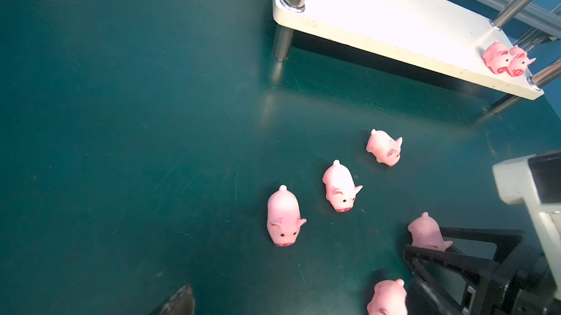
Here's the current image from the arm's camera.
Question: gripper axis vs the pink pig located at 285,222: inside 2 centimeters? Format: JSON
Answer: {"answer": false}

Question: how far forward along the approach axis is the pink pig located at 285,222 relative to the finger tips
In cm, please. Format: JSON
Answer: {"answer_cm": 8.3}

